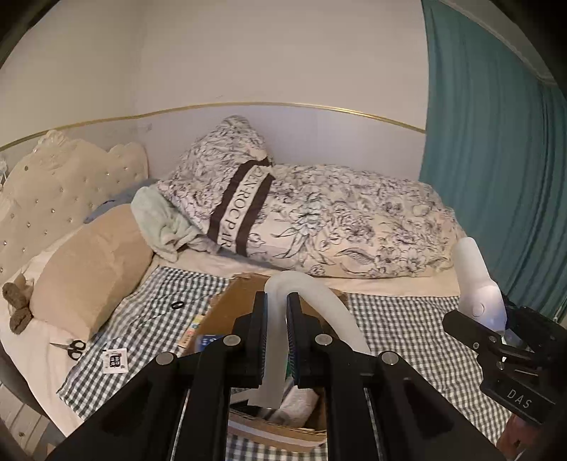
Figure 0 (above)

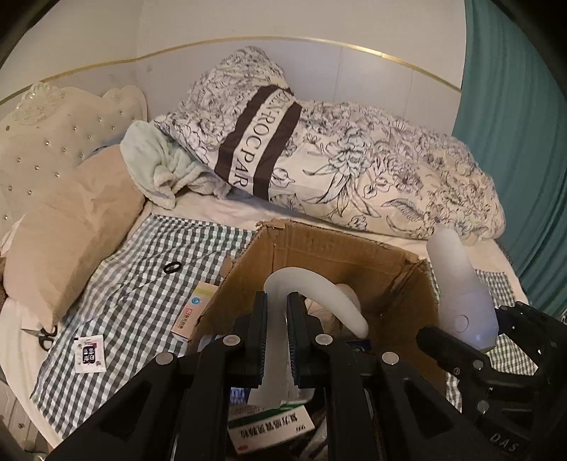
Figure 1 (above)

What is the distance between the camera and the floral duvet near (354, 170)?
Its depth is about 0.459 m.
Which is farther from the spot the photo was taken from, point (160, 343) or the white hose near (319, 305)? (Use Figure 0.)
The farther one is point (160, 343).
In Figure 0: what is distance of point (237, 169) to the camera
Looks like 0.696 m.
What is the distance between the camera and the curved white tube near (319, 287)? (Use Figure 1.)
The depth is 0.134 m.
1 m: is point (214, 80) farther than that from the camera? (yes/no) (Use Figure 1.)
No
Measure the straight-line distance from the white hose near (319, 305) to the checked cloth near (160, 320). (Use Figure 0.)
0.487 m
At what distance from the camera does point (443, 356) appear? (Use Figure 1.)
0.080 m from the camera.
